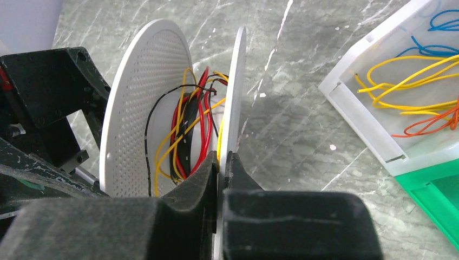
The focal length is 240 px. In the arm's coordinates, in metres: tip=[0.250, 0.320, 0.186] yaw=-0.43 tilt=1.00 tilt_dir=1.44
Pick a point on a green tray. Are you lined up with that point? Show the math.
Green tray: pixel (433, 189)
Going straight down, the gripper lands at: (285, 150)
Offset right in the picture ≈ 0.143 m
Offset up in the picture ≈ -0.032 m
Picture right, in the arm's axes = (cos(yaw), sin(yaw)) = (cos(-0.43), sin(-0.43)) = (0.909, -0.417)
Picture up, in the arm's axes = (-sin(yaw), cos(yaw)) = (0.417, 0.909)
Move = offset right · picture right + offset up · picture up = 0.143 · (0.909, -0.417) + (-0.032) · (0.417, 0.909) = (0.117, -0.089) m
Target = tip + move = (0.250, 0.320) + (0.117, -0.089) = (0.367, 0.231) m
Length of the move = √(0.117² + (-0.089)²) = 0.147 m
Lined up (within 0.02 m)? 0.147 ≥ 0.02, so no
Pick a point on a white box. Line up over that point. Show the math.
White box: pixel (374, 124)
Going straight down, the gripper lands at: (285, 150)
Offset right in the picture ≈ 0.098 m
Offset up in the picture ≈ 0.028 m
Picture right, in the arm's axes = (cos(yaw), sin(yaw)) = (cos(-0.43), sin(-0.43)) = (0.909, -0.417)
Picture up, in the arm's axes = (-sin(yaw), cos(yaw)) = (0.417, 0.909)
Move = offset right · picture right + offset up · picture up = 0.098 · (0.909, -0.417) + 0.028 · (0.417, 0.909) = (0.101, -0.015) m
Target = tip + move = (0.250, 0.320) + (0.101, -0.015) = (0.351, 0.305) m
Length of the move = √(0.101² + (-0.015)²) = 0.102 m
Lined up before the move (within 0.02 m)? 0.102 ≥ 0.02, so no
